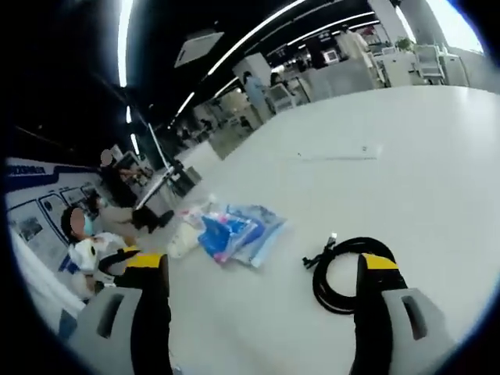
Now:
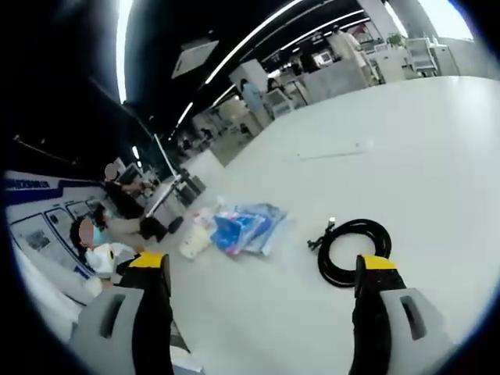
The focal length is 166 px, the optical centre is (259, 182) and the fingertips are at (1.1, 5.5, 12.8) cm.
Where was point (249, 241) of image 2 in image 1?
[238, 248]
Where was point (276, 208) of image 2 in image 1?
[272, 213]
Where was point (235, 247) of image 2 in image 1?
[223, 254]
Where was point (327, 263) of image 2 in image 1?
[324, 286]
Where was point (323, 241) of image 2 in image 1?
[321, 259]
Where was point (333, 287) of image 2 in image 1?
[330, 312]
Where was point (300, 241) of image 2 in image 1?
[295, 255]
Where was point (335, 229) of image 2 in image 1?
[335, 247]
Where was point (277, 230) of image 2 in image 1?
[271, 238]
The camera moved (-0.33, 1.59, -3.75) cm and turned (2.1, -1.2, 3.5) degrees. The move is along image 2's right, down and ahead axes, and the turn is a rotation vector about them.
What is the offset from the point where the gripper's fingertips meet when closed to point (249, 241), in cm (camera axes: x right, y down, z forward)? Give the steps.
Match in image 1: (238, 248)
Lens distortion: too large to triangulate
Depth ≈ 32.6 cm
Right of the camera ≈ -2.1 cm
Down from the camera ≈ 12.1 cm
Offset = (right, down, depth) − fingertips = (-2.1, 12.1, 32.6) − (1.1, 5.5, 12.8) = (-3.2, 6.6, 19.8) cm
Between the fingers? no
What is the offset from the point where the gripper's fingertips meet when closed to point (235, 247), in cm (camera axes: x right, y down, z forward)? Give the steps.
Match in image 1: (223, 254)
Lens distortion: too large to triangulate
Depth ≈ 31.3 cm
Right of the camera ≈ -4.8 cm
Down from the camera ≈ 13.0 cm
Offset = (right, down, depth) − fingertips = (-4.8, 13.0, 31.3) − (1.1, 5.5, 12.8) = (-5.9, 7.5, 18.5) cm
Between the fingers? no
